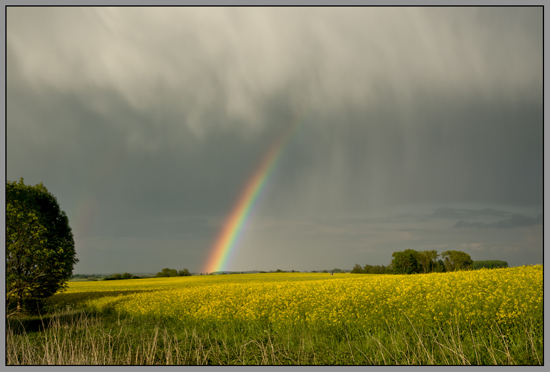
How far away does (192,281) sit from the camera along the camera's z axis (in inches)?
2346

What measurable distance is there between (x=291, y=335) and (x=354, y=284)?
10.0 meters

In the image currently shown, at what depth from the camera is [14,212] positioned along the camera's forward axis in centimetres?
1366

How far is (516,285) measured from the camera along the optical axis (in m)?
12.7

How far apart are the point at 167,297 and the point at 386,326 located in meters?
16.6

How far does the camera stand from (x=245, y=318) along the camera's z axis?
1415cm

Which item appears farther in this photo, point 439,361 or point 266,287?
point 266,287

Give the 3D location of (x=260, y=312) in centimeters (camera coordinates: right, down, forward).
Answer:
(-65, 576, 1461)

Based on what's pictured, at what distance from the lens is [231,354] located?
9.20m

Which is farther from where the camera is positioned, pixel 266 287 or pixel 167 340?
pixel 266 287

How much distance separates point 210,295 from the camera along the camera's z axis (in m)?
21.9

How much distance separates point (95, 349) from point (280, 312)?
708cm

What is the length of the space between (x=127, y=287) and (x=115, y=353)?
4260 cm

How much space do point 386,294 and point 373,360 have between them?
655 cm

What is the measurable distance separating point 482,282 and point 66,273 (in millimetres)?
22423

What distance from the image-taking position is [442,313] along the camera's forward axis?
34.6 feet

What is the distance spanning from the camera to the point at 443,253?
237 feet

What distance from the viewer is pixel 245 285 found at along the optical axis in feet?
107

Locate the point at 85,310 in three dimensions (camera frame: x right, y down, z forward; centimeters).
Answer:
(-1293, 852, 2181)

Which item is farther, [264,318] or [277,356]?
[264,318]

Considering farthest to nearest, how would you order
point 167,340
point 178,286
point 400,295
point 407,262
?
point 407,262 > point 178,286 > point 400,295 > point 167,340

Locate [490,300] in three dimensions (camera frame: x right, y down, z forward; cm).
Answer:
(748, 397, 1111)

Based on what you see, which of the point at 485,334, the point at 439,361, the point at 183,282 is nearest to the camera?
the point at 439,361
